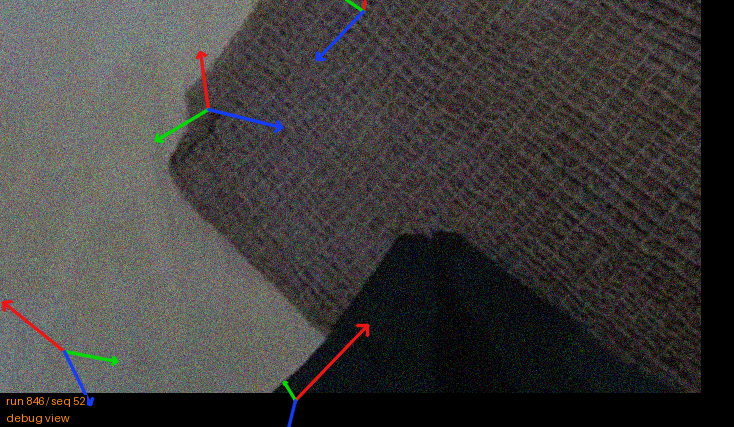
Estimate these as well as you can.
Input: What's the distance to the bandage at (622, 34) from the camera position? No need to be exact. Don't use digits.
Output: eleven centimetres
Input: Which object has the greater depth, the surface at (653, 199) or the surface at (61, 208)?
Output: the surface at (61, 208)
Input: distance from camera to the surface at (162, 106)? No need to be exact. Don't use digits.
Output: fourteen centimetres
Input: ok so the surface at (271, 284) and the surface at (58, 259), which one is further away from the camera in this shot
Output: the surface at (58, 259)
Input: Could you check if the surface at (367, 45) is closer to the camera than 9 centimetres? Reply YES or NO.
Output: NO
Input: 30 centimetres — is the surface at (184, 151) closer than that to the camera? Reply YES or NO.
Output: YES
